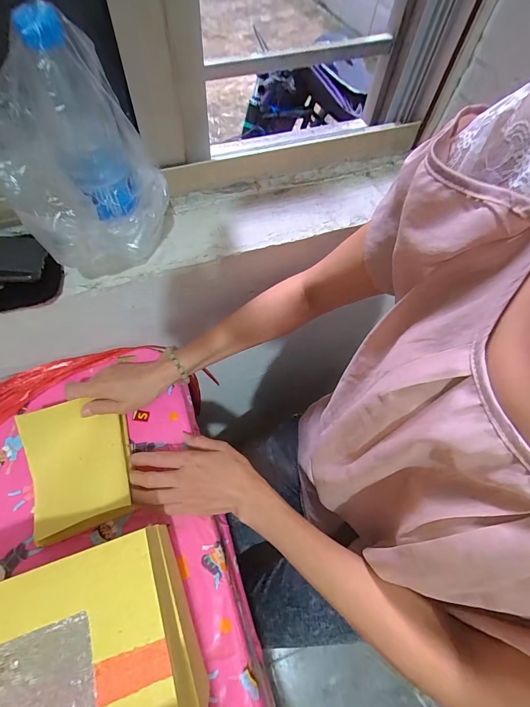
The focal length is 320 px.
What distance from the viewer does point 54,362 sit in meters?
0.458

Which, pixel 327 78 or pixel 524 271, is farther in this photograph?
pixel 327 78

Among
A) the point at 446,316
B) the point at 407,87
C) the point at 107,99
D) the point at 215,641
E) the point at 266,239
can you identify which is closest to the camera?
the point at 446,316

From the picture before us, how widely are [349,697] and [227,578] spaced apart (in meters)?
0.890

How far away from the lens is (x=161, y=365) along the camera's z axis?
409 millimetres

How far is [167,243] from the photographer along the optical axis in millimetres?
433

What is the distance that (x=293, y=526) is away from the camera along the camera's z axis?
348 mm

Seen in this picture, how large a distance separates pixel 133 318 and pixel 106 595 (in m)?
0.335

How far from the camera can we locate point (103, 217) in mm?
345

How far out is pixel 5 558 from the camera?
0.353 m

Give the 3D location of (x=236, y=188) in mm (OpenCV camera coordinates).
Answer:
(-43, -232, 462)

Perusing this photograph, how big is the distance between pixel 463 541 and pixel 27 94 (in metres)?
0.460

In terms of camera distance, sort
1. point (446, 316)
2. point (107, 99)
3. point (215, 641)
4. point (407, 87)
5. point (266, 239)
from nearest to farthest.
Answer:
point (446, 316) → point (107, 99) → point (215, 641) → point (266, 239) → point (407, 87)

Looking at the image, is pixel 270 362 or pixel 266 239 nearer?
pixel 266 239

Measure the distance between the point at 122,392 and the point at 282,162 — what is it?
0.375 metres

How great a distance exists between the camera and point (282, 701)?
0.853 meters

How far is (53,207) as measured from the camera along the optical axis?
0.901 ft

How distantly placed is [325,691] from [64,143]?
130.5cm

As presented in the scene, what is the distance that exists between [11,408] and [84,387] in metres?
0.140

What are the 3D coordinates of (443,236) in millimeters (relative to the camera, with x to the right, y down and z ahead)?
(117, -78, 227)

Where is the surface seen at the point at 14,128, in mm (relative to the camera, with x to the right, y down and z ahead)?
(-212, -189, 262)

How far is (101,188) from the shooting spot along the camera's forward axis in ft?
1.075
